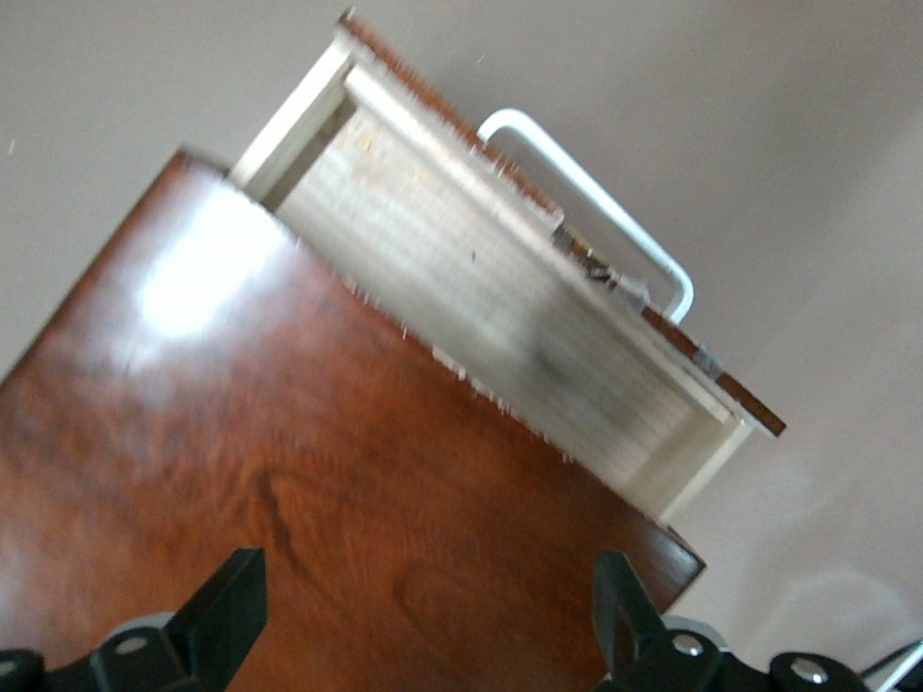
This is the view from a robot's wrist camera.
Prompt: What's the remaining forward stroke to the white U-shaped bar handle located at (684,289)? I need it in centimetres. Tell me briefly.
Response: Roughly 34.5 cm.

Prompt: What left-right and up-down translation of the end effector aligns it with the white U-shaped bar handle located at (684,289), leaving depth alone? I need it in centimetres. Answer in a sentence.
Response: I'd say 20.5 cm to the right and 8.9 cm up.

